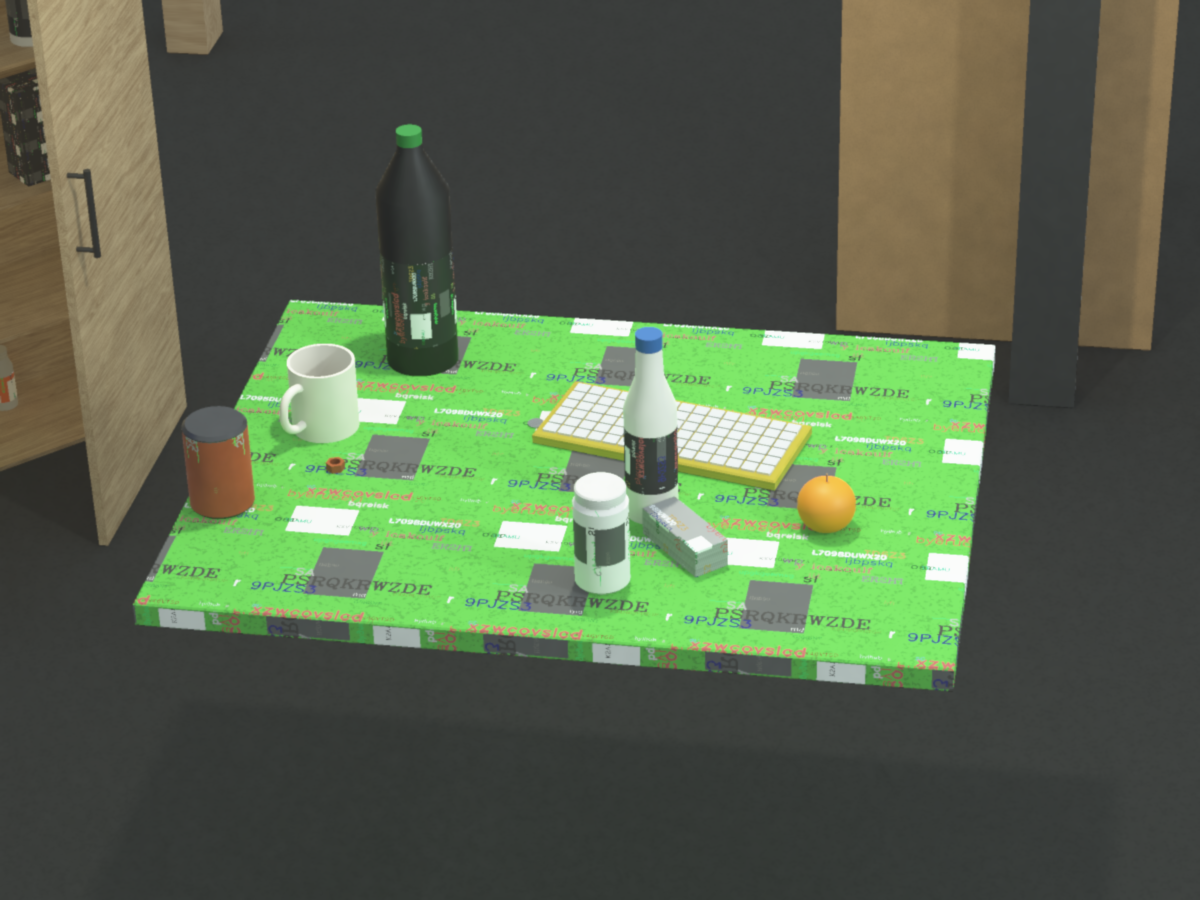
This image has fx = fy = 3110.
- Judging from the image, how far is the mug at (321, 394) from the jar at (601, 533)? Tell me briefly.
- About 0.46 metres.
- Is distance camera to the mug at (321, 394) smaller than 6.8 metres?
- Yes.
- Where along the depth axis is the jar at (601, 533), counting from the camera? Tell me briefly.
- Around 3.33 metres.
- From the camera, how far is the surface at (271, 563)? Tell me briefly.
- Its depth is about 3.44 metres.
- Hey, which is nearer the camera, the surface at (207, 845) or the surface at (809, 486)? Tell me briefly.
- the surface at (809, 486)
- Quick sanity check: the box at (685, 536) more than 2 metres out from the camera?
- Yes.
